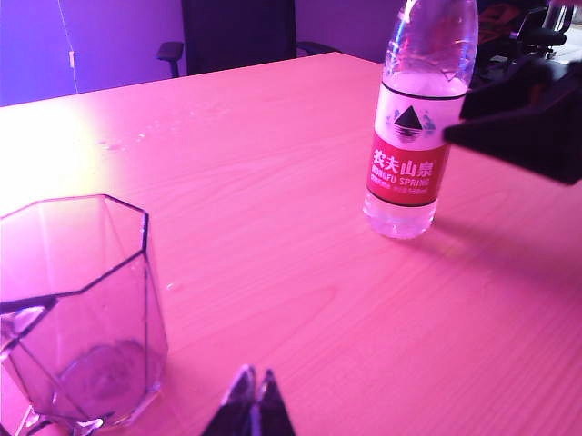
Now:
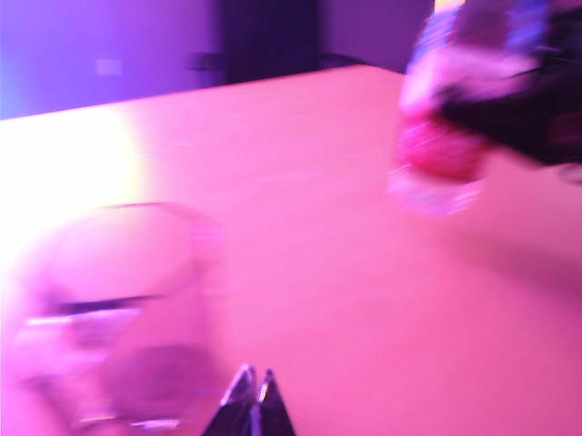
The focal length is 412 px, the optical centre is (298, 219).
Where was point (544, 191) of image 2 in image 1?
[505, 174]
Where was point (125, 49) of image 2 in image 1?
[87, 40]
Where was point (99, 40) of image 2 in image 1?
[60, 31]
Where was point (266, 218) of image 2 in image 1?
[229, 209]
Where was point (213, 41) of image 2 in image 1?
[179, 31]
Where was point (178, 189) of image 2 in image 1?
[137, 182]
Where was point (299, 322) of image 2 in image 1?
[260, 312]
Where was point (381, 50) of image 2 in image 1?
[351, 39]
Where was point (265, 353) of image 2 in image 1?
[224, 346]
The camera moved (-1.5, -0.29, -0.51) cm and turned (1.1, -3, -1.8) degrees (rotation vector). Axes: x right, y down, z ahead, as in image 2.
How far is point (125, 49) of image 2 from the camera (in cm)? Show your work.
Match in image 1: (87, 40)
Lens distortion: small
With the camera's turn undone = (87, 40) rotated by (-1.1, 3, 1.8) degrees = (120, 48)
Parallax in x = 120 - 125 = -5 px, too small to triangulate
Depth ≈ 167.7 cm
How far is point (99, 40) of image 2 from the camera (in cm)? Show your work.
Match in image 1: (60, 31)
Lens distortion: small
With the camera's turn undone = (60, 31) rotated by (-1.1, 3, 1.8) degrees = (95, 39)
Parallax in x = 95 - 99 = -4 px, too small to triangulate
Depth ≈ 161.4 cm
